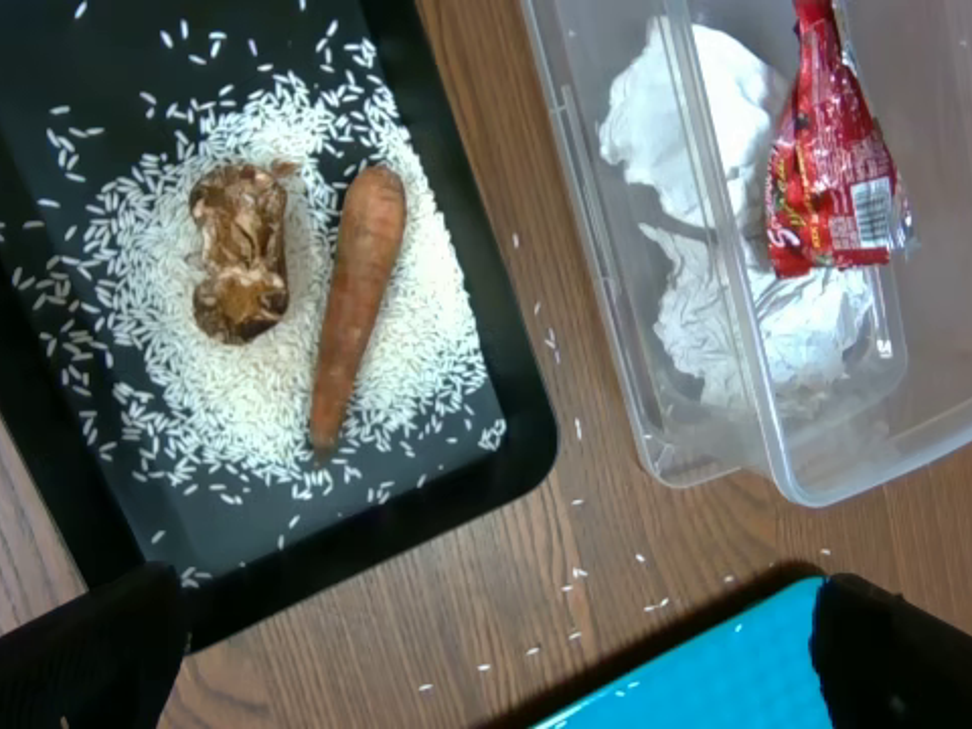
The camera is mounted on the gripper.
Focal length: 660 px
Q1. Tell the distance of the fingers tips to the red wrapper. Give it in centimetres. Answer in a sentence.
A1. That's about 31.6 centimeters.

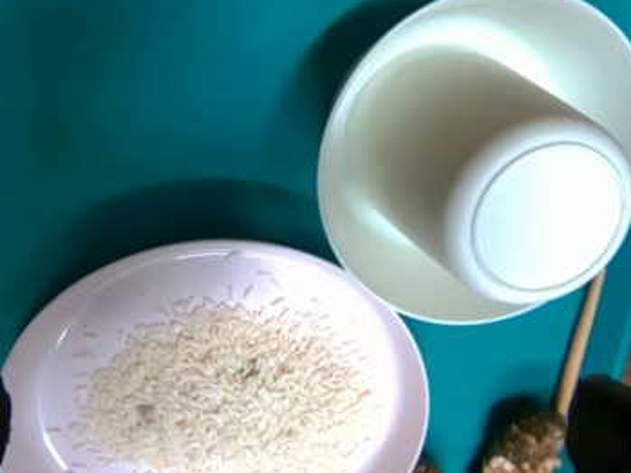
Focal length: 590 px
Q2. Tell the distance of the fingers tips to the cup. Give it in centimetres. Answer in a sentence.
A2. That's about 8.8 centimeters.

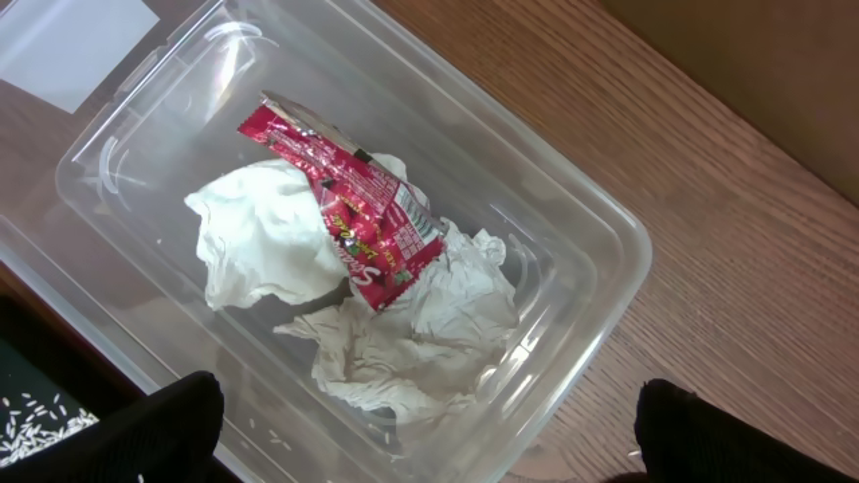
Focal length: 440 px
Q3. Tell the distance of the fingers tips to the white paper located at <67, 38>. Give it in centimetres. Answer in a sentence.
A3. That's about 28.9 centimeters.

